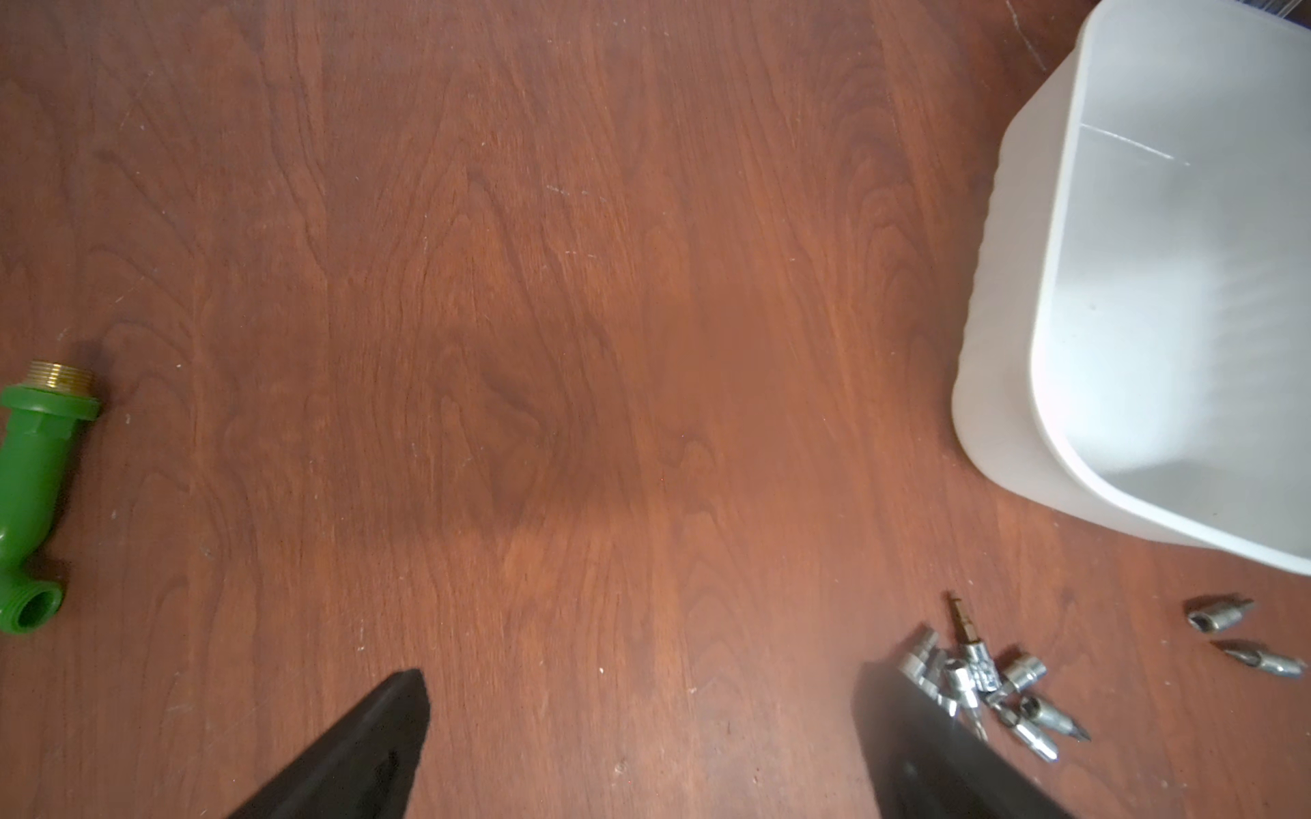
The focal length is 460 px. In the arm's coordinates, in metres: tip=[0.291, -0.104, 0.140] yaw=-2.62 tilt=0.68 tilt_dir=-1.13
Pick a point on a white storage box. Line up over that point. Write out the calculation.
White storage box: pixel (1131, 402)
Going straight down, the gripper lands at: (631, 586)
Gap right in the image ≈ 0.278 m
Gap up in the image ≈ 0.088 m
Image right, in the arm's axes = (cos(yaw), sin(yaw)) = (cos(-2.62), sin(-2.62)) = (-0.867, -0.498)
Image up, in the arm's axes = (-sin(yaw), cos(yaw)) = (0.498, -0.867)
Move = gap right * image right + gap up * image up = 0.278 * (-0.867, -0.498) + 0.088 * (0.498, -0.867) = (-0.197, -0.215) m
Target = tip + move = (0.291, -0.104) + (-0.197, -0.215) = (0.094, -0.319) m
Distance to move = sqrt((-0.197)^2 + (-0.215)^2) = 0.292 m
Already lined up (within 0.02 m)? 0.292 >= 0.02, so no
